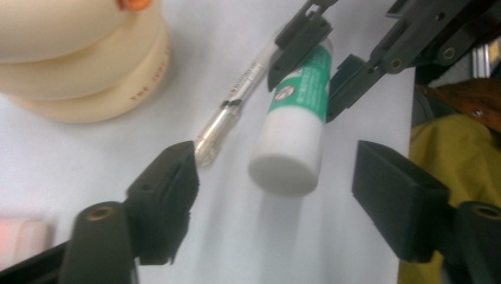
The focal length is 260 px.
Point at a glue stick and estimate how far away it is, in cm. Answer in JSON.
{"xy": [284, 165], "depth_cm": 9.8}
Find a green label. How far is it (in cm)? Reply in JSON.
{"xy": [301, 89], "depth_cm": 11.3}
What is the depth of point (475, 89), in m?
0.335
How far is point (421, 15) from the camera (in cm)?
11.2
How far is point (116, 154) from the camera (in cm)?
16.3
